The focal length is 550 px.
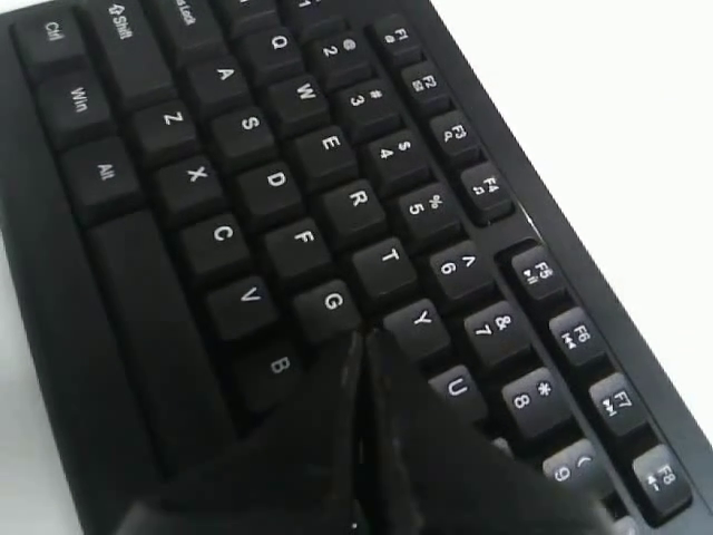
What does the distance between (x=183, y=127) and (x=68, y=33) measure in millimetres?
46

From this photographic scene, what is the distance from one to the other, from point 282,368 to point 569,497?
0.09 metres

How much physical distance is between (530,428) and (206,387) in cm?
7.9

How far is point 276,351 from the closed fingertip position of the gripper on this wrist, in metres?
0.03

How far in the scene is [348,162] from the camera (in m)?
0.16

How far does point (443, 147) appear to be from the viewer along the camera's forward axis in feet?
0.53

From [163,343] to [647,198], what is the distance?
15.9 cm

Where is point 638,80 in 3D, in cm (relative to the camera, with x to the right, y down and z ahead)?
(10.4, -6.0, 20.4)

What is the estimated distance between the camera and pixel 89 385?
13.2cm

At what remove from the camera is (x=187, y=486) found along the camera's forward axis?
0.06m

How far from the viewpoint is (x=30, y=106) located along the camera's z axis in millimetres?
154

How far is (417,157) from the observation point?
0.16m

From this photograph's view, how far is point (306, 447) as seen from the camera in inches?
2.78

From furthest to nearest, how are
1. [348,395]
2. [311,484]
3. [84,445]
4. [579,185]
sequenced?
[579,185] → [84,445] → [348,395] → [311,484]

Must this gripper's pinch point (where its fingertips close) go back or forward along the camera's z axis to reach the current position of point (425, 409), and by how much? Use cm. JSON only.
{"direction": "back", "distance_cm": 3.9}

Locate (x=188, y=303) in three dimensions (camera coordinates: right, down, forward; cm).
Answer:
(-4.2, 1.5, 13.9)

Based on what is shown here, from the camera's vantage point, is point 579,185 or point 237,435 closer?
point 237,435

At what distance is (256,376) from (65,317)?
50 mm

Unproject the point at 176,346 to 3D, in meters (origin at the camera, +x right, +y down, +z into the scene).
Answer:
(-0.043, 0.024, 0.134)

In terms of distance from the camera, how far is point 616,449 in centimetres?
13.7

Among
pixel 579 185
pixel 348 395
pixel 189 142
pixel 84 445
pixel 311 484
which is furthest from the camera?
pixel 579 185

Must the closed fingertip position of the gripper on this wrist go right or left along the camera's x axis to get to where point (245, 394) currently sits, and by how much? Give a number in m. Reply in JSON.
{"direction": "left", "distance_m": 0.028}

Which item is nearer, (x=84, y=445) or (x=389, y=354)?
(x=389, y=354)

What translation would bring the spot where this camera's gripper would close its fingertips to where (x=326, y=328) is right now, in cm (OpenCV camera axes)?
(-0.9, -1.3, 1.9)

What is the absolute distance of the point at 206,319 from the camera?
138mm

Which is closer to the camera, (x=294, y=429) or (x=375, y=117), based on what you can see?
(x=294, y=429)

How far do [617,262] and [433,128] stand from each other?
0.07 m
